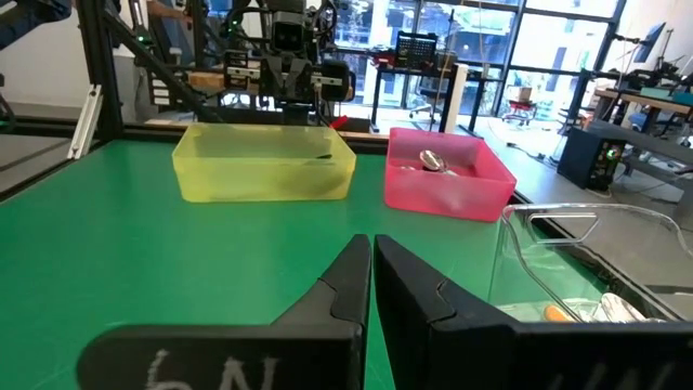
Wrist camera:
Operator: The spot at column 332, row 238 — depth?
A: 17.1 inches
B: 8.1 inches
Robot: A
Operator: How far does the camera sit from the spot at column 59, row 325?
A: 5.2 inches
B: 10.9 inches
Robot: B
Operator: Distance to the spot at column 578, row 63 exceeds distance to the spot at column 87, row 159 by how much?
A: 152.8 inches
B: 97.5 inches
Robot: A
Operator: How far does the camera sit from the spot at column 286, row 268?
A: 21.1 inches
B: 14.6 inches
Robot: B
Operator: Could you work out the distance between the spot at column 286, row 268 and the spot at column 659, row 181?
A: 243.1 inches
B: 165.0 inches
Robot: B
